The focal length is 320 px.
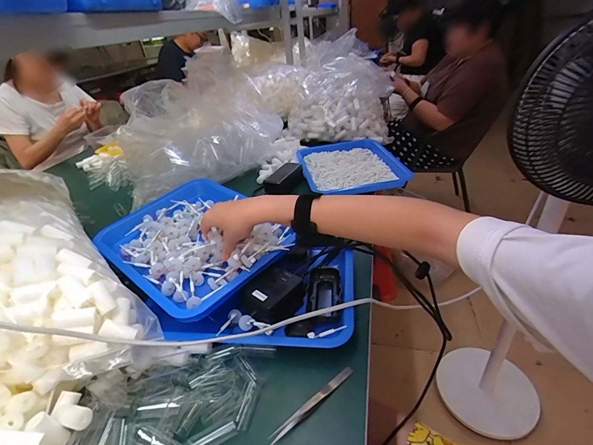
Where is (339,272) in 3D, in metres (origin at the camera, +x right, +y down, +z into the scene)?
(0.072, 0.084, 0.546)

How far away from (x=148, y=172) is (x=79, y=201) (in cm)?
29.1

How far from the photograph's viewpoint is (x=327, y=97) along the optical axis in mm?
1123

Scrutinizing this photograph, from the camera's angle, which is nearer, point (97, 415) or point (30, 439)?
point (30, 439)

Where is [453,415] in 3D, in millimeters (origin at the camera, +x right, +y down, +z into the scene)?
(507, 619, 1039)

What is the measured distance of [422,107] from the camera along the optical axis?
5.330 feet

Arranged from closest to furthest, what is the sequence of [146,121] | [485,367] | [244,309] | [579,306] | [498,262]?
[579,306] → [498,262] → [244,309] → [146,121] → [485,367]

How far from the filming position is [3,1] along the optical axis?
37.7cm

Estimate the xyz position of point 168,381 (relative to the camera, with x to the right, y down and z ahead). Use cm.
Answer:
(-16.6, 20.6, 41.9)

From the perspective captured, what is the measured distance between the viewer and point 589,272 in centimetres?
24.3

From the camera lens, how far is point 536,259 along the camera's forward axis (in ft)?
0.89

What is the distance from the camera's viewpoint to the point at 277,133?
1.19 m

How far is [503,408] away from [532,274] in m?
1.05

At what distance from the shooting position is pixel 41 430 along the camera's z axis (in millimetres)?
325

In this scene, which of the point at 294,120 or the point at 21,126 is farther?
the point at 21,126

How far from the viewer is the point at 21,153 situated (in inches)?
51.62

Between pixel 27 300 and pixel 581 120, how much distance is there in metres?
0.76

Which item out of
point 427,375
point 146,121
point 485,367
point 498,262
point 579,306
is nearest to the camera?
point 579,306

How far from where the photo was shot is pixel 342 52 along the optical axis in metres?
2.54

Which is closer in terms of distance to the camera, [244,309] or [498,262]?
[498,262]

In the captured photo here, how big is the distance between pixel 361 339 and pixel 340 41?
100.68 inches

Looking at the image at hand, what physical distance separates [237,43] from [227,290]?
176.1cm

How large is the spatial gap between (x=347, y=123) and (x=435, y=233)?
2.737 feet
